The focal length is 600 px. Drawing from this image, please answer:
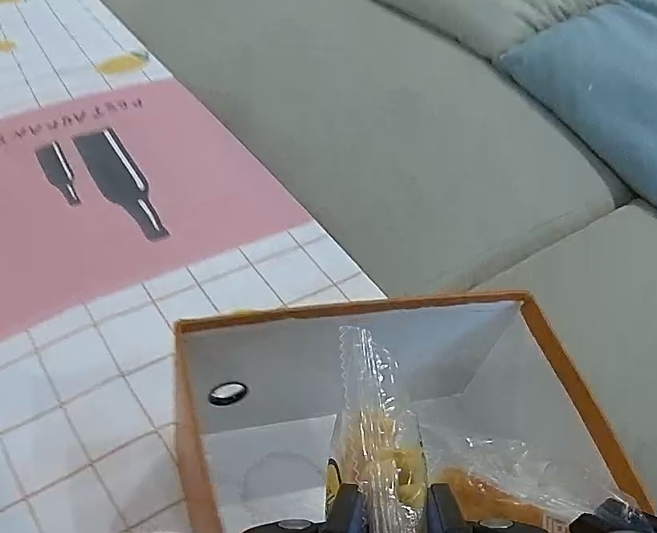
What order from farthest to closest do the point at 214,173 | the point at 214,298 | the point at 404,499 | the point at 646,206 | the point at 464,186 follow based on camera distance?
the point at 646,206 → the point at 464,186 → the point at 214,173 → the point at 214,298 → the point at 404,499

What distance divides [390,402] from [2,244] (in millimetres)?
402

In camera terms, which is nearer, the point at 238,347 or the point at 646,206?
the point at 238,347

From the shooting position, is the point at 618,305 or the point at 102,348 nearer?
the point at 102,348

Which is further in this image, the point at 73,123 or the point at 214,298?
the point at 73,123

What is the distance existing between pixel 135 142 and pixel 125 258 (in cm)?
16.0

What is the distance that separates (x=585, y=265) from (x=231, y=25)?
0.57 m

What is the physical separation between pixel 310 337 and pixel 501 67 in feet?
2.16

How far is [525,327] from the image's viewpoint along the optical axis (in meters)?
0.35

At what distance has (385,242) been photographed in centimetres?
52.6

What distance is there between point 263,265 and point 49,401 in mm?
198

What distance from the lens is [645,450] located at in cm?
41.6

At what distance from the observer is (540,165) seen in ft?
2.21

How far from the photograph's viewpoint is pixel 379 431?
5.87 inches

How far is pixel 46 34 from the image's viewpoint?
70.1 cm

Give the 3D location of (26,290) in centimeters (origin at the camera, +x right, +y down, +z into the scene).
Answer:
(-22.8, 1.0, 41.0)

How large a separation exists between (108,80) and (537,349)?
1.800ft

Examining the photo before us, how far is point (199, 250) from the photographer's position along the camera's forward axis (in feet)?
1.55

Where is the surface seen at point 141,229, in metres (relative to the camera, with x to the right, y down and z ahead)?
(-0.154, -0.034, 0.478)

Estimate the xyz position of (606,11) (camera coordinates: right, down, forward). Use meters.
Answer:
(0.400, -0.401, 0.778)

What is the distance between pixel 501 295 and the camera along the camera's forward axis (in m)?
0.34

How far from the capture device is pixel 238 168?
0.56 metres

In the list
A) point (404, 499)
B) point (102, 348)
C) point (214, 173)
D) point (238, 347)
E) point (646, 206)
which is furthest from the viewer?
point (646, 206)
